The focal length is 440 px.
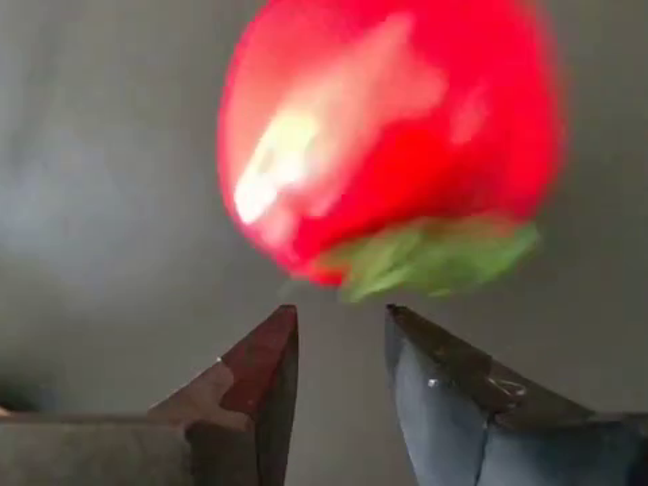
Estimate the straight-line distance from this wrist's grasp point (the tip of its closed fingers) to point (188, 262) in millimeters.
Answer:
62

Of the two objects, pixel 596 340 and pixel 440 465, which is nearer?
pixel 440 465

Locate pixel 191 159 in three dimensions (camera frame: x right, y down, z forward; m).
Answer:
(-0.041, -0.026, 0.134)

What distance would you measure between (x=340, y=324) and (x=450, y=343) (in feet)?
0.214

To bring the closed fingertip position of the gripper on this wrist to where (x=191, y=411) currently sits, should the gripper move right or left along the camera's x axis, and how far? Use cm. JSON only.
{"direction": "left", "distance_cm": 2.2}

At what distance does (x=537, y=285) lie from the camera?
0.135m

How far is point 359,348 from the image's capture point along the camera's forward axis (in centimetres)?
14.7

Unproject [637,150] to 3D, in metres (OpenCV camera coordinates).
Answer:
(0.085, -0.025, 0.122)

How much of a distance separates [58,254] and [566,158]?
164mm

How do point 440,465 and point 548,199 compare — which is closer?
point 440,465

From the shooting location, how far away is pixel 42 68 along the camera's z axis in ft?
0.426

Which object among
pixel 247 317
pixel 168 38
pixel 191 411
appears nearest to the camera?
pixel 191 411

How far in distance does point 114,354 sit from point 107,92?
0.092 m

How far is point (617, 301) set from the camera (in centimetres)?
13.4

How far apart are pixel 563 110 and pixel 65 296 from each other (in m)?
0.170

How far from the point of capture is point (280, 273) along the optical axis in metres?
0.142

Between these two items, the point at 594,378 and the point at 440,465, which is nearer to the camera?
the point at 440,465

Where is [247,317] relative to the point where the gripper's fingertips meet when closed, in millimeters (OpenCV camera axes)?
(-31, 5, 38)

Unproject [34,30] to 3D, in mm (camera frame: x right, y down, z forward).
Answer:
(-87, -64, 127)

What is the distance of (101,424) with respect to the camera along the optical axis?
0.112ft

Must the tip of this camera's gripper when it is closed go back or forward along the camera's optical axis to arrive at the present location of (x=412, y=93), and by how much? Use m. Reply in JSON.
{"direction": "back", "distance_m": 0.026}

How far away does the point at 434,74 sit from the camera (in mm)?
83

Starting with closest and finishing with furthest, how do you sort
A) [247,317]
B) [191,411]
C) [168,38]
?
1. [191,411]
2. [168,38]
3. [247,317]

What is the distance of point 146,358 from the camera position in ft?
0.514

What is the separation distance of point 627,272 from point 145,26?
15.8 cm

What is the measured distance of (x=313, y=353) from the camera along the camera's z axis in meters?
0.149

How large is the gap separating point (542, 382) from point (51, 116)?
0.179m
